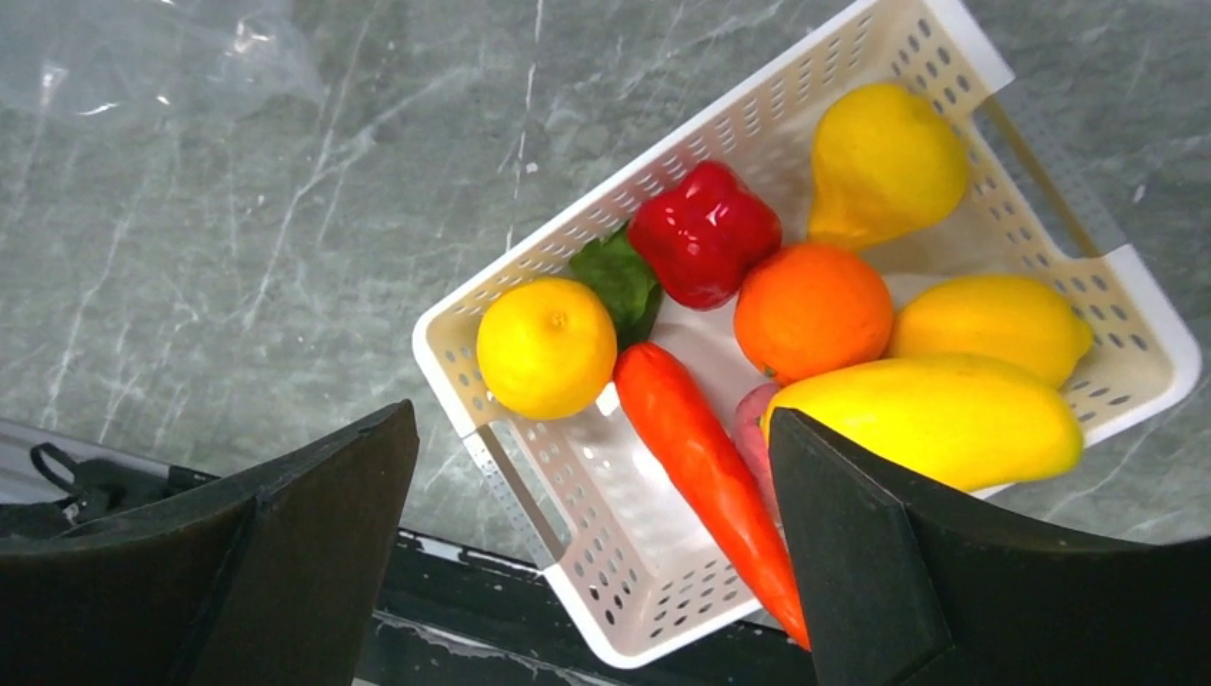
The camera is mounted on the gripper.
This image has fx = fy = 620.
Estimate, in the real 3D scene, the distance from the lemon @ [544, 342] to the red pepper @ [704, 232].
9.5 cm
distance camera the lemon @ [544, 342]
30.9 cm
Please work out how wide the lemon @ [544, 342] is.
7.3 cm
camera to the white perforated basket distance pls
37.1 cm
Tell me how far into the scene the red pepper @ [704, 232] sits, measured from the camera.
28.1 cm
